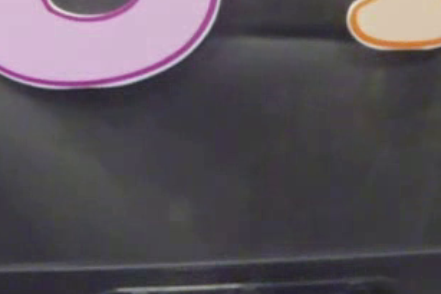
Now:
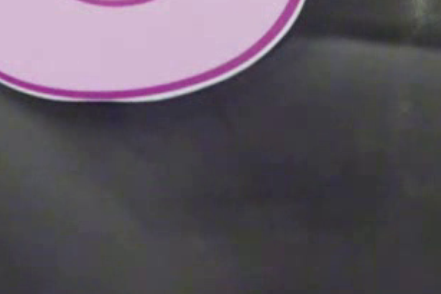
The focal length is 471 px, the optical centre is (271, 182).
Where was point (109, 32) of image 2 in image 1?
[87, 40]
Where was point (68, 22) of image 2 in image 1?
[58, 34]
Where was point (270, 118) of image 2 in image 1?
[201, 95]
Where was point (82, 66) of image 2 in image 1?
[69, 65]
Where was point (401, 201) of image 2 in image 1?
[302, 150]
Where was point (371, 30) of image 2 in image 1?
[269, 30]
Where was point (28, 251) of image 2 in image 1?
[33, 204]
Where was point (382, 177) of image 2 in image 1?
[285, 133]
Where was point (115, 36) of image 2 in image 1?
[91, 44]
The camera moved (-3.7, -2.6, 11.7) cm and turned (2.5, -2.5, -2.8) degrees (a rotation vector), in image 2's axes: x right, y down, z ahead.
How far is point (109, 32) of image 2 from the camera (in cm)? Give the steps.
Match in image 1: (87, 40)
Lens distortion: too large to triangulate
Depth ≈ 24.6 cm
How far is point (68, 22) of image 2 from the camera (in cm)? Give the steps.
Match in image 1: (58, 34)
Lens distortion: too large to triangulate
Depth ≈ 24.2 cm
